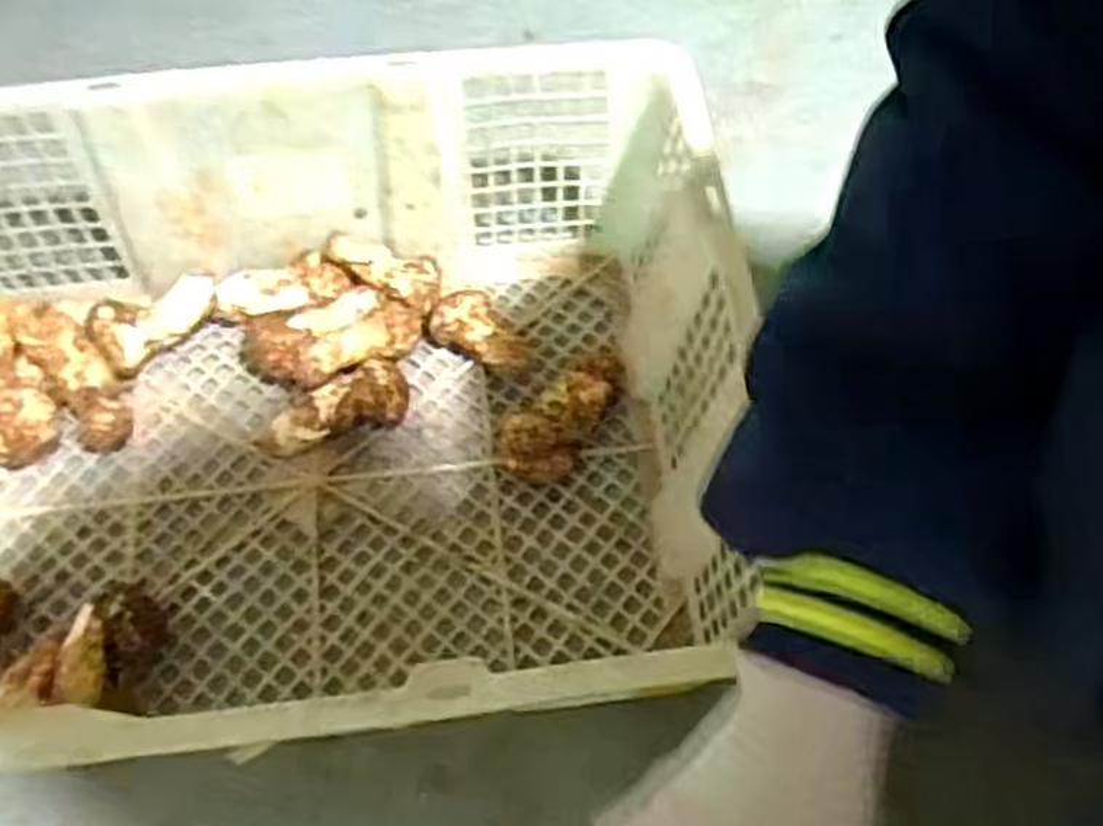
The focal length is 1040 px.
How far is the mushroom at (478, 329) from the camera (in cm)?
65.1
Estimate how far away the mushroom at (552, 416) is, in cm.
62.8
